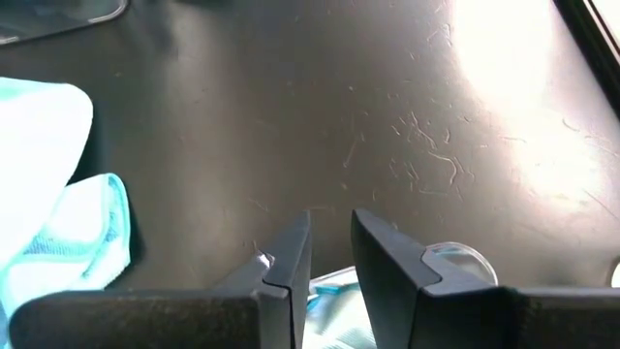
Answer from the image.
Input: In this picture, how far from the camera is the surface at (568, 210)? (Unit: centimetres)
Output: Seen from the camera, the surface at (568, 210) lies at a depth of 33.5 centimetres.
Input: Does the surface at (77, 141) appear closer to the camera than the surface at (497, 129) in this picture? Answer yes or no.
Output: Yes.
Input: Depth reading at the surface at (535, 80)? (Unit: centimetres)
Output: In this image, the depth of the surface at (535, 80) is roughly 37.4 centimetres.
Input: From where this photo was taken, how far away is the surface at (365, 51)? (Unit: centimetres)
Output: The camera is separated from the surface at (365, 51) by 34.9 centimetres.
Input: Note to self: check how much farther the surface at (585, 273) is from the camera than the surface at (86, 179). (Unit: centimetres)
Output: Compared with the surface at (86, 179), the surface at (585, 273) is farther from the lens by 4.4 centimetres.
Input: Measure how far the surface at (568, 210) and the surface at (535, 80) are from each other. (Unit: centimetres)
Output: Taking depth into account, the surface at (568, 210) and the surface at (535, 80) are 15.6 centimetres apart.
